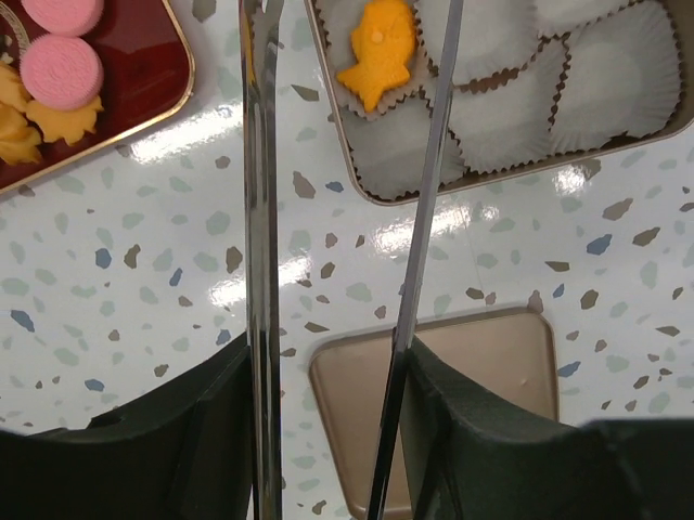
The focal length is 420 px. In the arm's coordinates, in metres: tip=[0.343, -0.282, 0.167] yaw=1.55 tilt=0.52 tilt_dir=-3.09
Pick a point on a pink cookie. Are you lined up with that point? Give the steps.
Pink cookie: at (61, 69)
Where the gripper would land: (347, 227)
Gap right in the picture ≈ -0.167 m
Gap up in the picture ≈ 0.098 m
Picture right, in the arm's axes = (cos(yaw), sin(yaw)) = (cos(1.55), sin(1.55)) = (0.021, 1.000)
Picture up, in the arm's axes = (-sin(yaw), cos(yaw)) = (-1.000, 0.021)
Move = gap right × picture right + gap up × picture up = -0.167 × (0.021, 1.000) + 0.098 × (-1.000, 0.021) = (-0.102, -0.165) m
New position = tip + move = (0.343, -0.282) + (-0.102, -0.165) = (0.241, -0.447) m
Distance to move = √((-0.102)² + (-0.165)²) = 0.194 m
Lined up (within 0.02 m)? 0.194 ≥ 0.02, so no
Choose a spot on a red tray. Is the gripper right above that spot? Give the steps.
Red tray: at (138, 40)
Where the gripper would land: (347, 227)
Gap right in the picture ≈ -0.127 m
Gap up in the picture ≈ 0.116 m
Picture right, in the arm's axes = (cos(yaw), sin(yaw)) = (cos(1.55), sin(1.55)) = (0.021, 1.000)
Picture up, in the arm's axes = (-sin(yaw), cos(yaw)) = (-1.000, 0.021)
Move = gap right × picture right + gap up × picture up = -0.127 × (0.021, 1.000) + 0.116 × (-1.000, 0.021) = (-0.119, -0.125) m
New position = tip + move = (0.343, -0.282) + (-0.119, -0.125) = (0.224, -0.407) m
Distance to move = √((-0.119)² + (-0.125)²) = 0.173 m
Lined up (within 0.02 m)? 0.173 ≥ 0.02, so no
